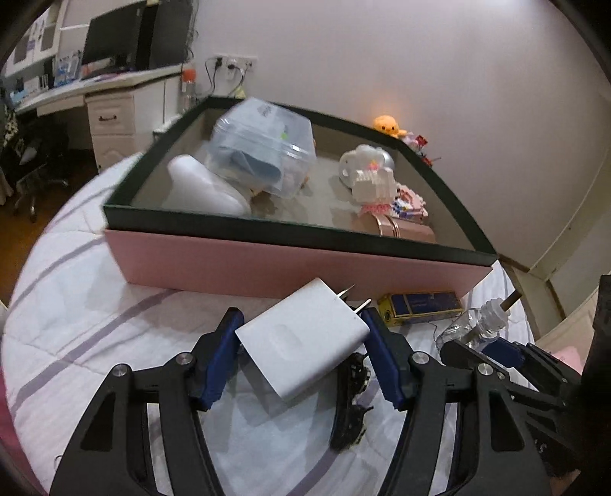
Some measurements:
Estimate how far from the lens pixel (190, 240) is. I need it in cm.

9.9

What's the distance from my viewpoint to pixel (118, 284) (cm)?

11.1

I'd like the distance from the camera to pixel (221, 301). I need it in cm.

12.8

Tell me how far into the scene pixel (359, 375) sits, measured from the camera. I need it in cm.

11.0

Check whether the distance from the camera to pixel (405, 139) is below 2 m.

Yes.

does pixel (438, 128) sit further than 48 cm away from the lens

Yes.

